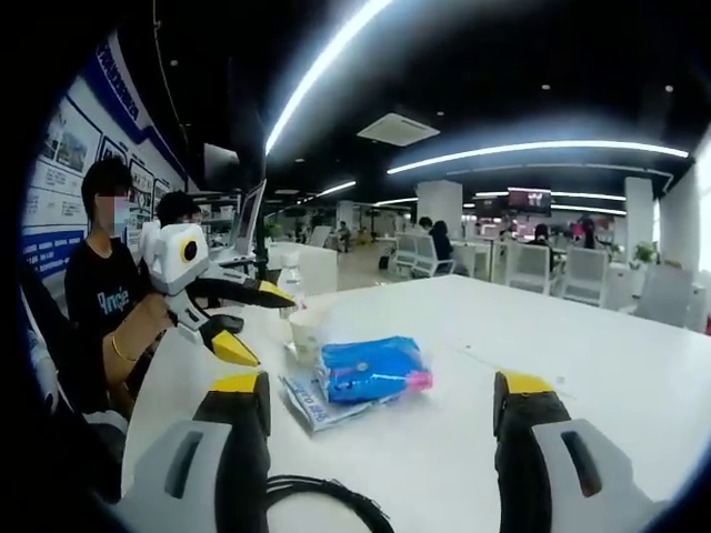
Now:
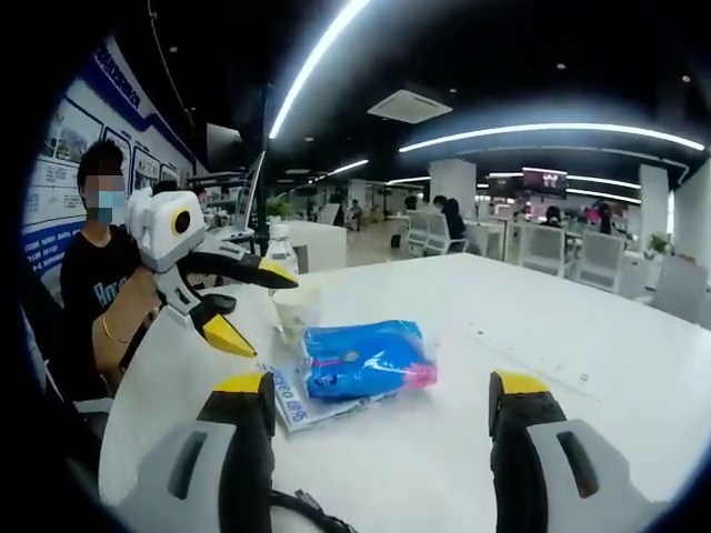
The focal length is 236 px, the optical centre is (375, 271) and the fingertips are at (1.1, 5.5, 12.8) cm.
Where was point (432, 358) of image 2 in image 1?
[428, 366]
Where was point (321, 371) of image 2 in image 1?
[337, 379]
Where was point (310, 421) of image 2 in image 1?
[330, 421]
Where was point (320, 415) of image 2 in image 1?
[339, 416]
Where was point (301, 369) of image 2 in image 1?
[321, 378]
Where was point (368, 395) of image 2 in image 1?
[377, 398]
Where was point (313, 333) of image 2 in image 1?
[329, 349]
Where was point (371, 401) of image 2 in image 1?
[379, 403]
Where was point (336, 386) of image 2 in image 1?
[352, 391]
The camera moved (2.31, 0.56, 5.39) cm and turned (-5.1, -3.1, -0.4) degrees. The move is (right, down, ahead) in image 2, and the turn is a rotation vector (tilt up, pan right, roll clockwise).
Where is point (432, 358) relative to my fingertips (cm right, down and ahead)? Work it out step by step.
Same point in image 1: (428, 366)
Lens distortion: too large to triangulate
Depth ≈ 23.1 cm
Right of the camera ≈ 6.0 cm
Down from the camera ≈ 9.2 cm
Offset = (right, down, depth) − fingertips = (6.0, 9.2, 23.1) − (1.1, 5.5, 12.8) = (4.9, 3.7, 10.3) cm
If I closed now, would that point be between the fingertips? no
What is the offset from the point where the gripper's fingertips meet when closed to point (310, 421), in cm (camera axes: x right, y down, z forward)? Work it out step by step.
Same point in image 1: (330, 421)
Lens distortion: too large to triangulate
Depth ≈ 18.1 cm
Right of the camera ≈ -6.1 cm
Down from the camera ≈ 14.0 cm
Offset = (right, down, depth) − fingertips = (-6.1, 14.0, 18.1) − (1.1, 5.5, 12.8) = (-7.2, 8.5, 5.3) cm
If I closed now, would that point be between the fingertips? no
